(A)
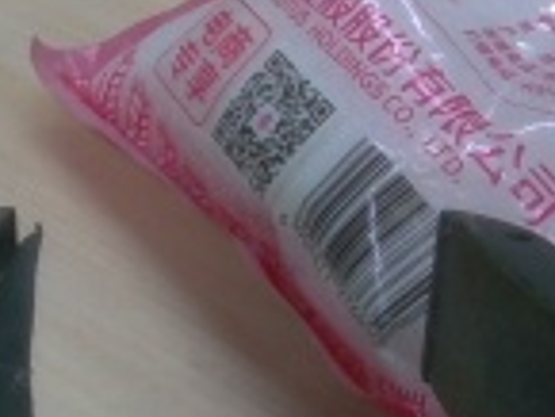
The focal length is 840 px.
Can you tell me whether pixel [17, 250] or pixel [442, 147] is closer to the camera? Pixel [17, 250].
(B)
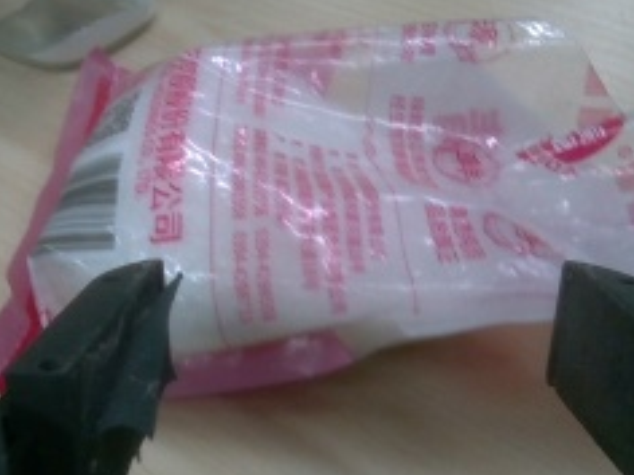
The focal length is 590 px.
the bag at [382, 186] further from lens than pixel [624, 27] No.
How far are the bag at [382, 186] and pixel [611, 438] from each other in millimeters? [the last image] 79 millimetres.
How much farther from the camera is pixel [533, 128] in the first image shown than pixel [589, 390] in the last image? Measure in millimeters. 49 millimetres.
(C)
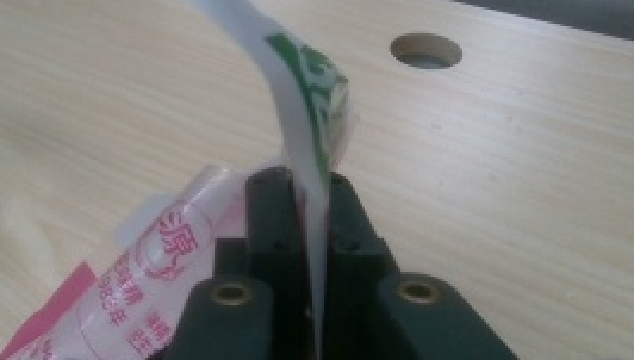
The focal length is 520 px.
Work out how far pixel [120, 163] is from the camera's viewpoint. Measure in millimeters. 283 millimetres.
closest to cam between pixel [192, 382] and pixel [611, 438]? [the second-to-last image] Pixel [611, 438].
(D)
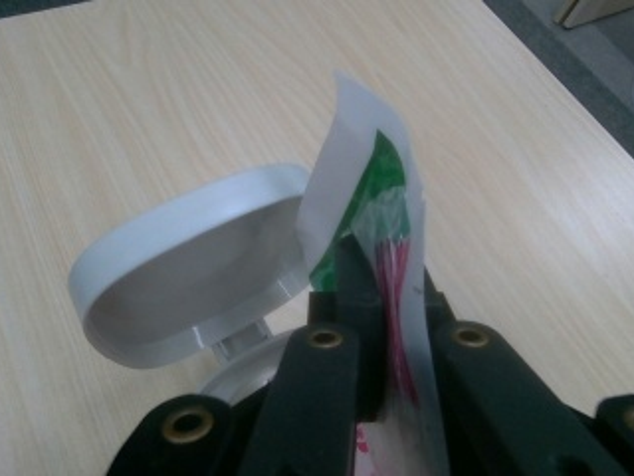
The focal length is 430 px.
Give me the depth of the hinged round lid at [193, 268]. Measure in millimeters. 112 millimetres.
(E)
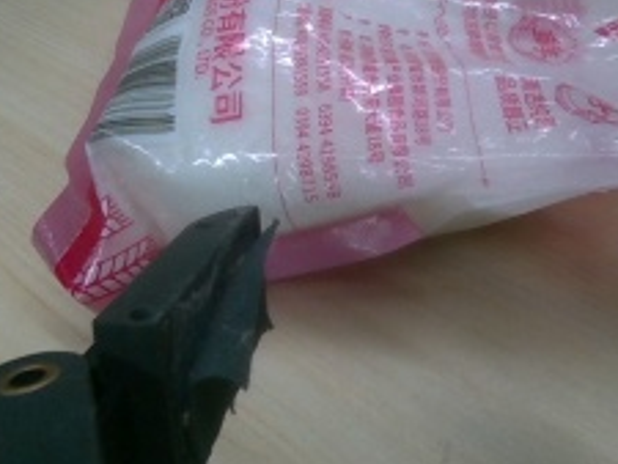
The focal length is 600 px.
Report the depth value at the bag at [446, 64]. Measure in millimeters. 132 millimetres.
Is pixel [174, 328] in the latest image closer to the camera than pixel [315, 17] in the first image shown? Yes.
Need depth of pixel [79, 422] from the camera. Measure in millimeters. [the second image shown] 65 millimetres.
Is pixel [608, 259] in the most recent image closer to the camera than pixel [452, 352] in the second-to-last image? No.
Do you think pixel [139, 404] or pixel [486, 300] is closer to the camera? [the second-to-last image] Pixel [139, 404].
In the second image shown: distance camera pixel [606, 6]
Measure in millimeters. 303 millimetres.
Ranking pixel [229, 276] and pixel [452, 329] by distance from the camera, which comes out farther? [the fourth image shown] Pixel [229, 276].
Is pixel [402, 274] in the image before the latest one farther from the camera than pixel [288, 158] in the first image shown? No.
